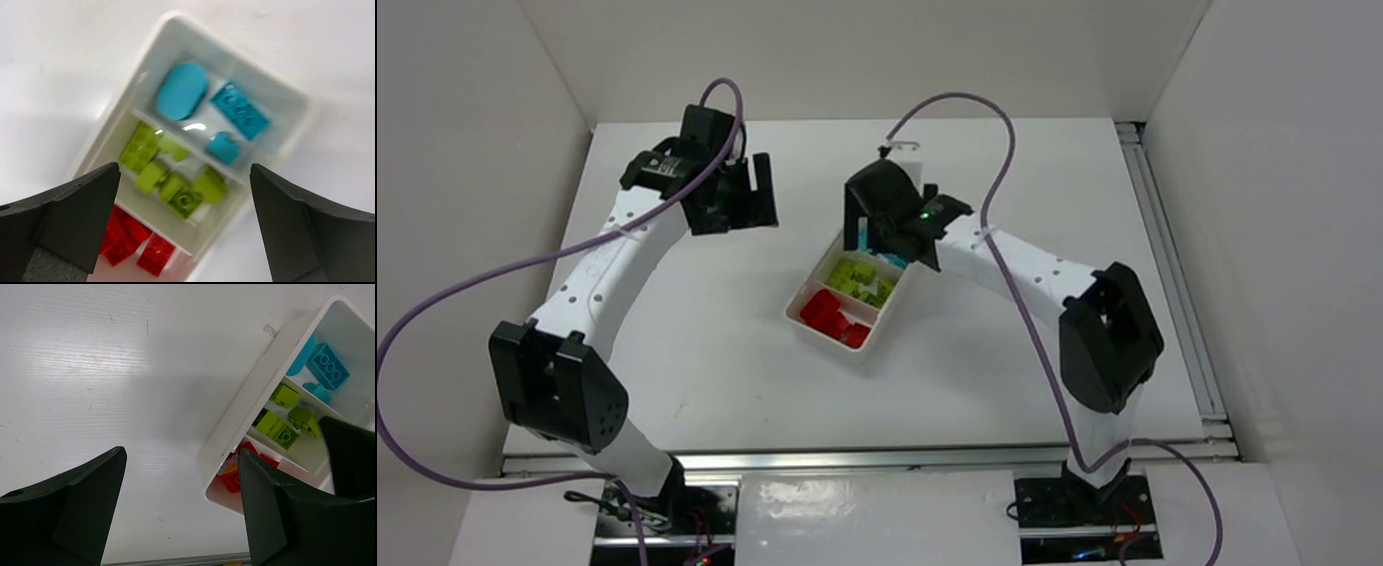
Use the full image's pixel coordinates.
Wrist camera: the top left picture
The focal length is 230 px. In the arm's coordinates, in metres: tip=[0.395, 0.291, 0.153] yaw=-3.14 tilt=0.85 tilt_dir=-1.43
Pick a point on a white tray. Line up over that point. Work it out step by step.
White tray: at (170, 20)
Spot straight below the gripper: (200, 156)
Offset right in the picture: about -0.018 m
Offset up in the picture: about 0.112 m
Picture right, in the arm's axes = (cos(yaw), sin(yaw)) = (cos(-3.14), sin(-3.14)) = (-1.000, -0.002)
Picture up, in the arm's axes = (-sin(yaw), cos(yaw)) = (0.002, -1.000)
Move = offset right * picture right + offset up * picture up = -0.018 * (-1.000, -0.002) + 0.112 * (0.002, -1.000) = (0.018, -0.112) m
New position = tip + move = (0.395, 0.291) + (0.018, -0.112) = (0.413, 0.179) m
Distance to move = sqrt(0.018^2 + (-0.112)^2) = 0.113 m
Lined up before moving (within 0.02 m)? 0.113 >= 0.02, so no
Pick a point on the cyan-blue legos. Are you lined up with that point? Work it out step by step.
Cyan-blue legos: at (240, 110)
Spot straight below the gripper: (200, 156)
Offset right in the picture: about 0.040 m
Offset up in the picture: about 0.047 m
Picture right, in the arm's axes = (cos(yaw), sin(yaw)) = (cos(-3.14), sin(-3.14)) = (-1.000, -0.002)
Picture up, in the arm's axes = (-sin(yaw), cos(yaw)) = (0.002, -1.000)
Move = offset right * picture right + offset up * picture up = 0.040 * (-1.000, -0.002) + 0.047 * (0.002, -1.000) = (-0.040, -0.047) m
New position = tip + move = (0.395, 0.291) + (-0.040, -0.047) = (0.355, 0.244) m
Distance to move = sqrt((-0.040)^2 + (-0.047)^2) = 0.062 m
Lined up (within 0.02 m)? 0.062 >= 0.02, so no
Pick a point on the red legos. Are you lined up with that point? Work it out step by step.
Red legos: at (134, 241)
Spot straight below the gripper: (200, 156)
Offset right in the picture: about -0.076 m
Offset up in the picture: about -0.100 m
Picture right, in the arm's axes = (cos(yaw), sin(yaw)) = (cos(-3.14), sin(-3.14)) = (-1.000, -0.002)
Picture up, in the arm's axes = (-sin(yaw), cos(yaw)) = (0.002, -1.000)
Move = offset right * picture right + offset up * picture up = -0.076 * (-1.000, -0.002) + (-0.100) * (0.002, -1.000) = (0.076, 0.100) m
New position = tip + move = (0.395, 0.291) + (0.076, 0.100) = (0.471, 0.391) m
Distance to move = sqrt(0.076^2 + 0.100^2) = 0.126 m
Lined up (within 0.02 m)? 0.126 >= 0.02, so no
